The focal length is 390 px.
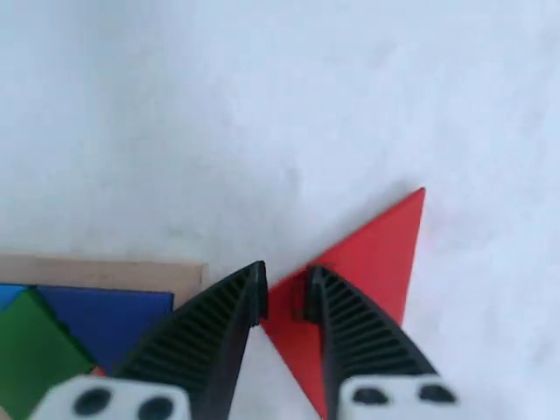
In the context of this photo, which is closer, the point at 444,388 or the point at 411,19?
the point at 444,388

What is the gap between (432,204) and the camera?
124 millimetres

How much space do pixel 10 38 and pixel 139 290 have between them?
0.10m

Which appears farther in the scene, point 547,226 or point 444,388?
point 547,226

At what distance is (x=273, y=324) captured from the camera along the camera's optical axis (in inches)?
5.15

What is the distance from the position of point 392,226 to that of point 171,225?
7.3cm

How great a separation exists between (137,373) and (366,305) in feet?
0.18

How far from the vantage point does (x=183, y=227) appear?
13.4 centimetres

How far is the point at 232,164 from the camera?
13.1 centimetres

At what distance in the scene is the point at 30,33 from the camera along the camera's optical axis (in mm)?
137

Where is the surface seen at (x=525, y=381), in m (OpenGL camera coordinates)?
(0.074, -0.053, -0.123)

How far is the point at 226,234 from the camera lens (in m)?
0.13

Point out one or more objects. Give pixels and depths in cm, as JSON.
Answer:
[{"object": "red triangle", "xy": [367, 254], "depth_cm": 12.3}]

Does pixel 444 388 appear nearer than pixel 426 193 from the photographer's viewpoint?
Yes

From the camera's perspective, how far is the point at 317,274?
114 millimetres

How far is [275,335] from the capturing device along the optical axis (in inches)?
5.16

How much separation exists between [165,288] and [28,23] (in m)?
0.10

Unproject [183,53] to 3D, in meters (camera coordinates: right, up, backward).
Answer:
(-0.035, 0.052, -0.132)
